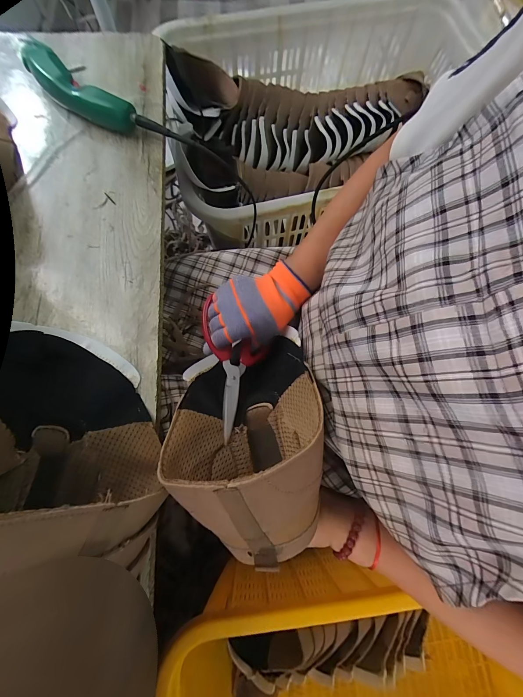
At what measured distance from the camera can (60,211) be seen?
0.403m

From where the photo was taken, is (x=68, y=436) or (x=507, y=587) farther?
(x=68, y=436)

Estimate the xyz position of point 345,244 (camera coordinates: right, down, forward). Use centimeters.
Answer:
(8.5, -10.5, 29.0)

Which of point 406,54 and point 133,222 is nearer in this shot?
point 133,222

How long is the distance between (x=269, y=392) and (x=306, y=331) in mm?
87

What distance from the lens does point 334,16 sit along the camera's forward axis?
74.8cm

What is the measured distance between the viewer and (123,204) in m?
0.414

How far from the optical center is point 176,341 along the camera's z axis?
42.0 cm

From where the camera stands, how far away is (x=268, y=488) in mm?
216

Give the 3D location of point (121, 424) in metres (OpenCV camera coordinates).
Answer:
(-0.150, 0.082, 0.307)

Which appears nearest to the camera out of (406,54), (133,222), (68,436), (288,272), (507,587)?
(507,587)

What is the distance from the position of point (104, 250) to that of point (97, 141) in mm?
205

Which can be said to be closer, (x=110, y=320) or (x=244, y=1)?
(x=110, y=320)

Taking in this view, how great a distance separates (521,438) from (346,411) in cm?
11.5

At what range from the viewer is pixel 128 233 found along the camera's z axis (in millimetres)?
401

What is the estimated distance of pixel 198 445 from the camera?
12.21 inches

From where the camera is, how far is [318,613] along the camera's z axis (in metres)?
0.395

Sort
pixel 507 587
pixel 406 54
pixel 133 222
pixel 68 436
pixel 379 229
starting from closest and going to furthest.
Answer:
1. pixel 507 587
2. pixel 379 229
3. pixel 68 436
4. pixel 133 222
5. pixel 406 54

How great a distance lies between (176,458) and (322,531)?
161 millimetres

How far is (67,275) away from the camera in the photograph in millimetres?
374

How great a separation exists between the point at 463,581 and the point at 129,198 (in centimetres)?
53.8

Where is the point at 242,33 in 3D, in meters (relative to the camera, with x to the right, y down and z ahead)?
(-0.050, -0.831, 0.757)

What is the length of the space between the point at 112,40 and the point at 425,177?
0.631 meters
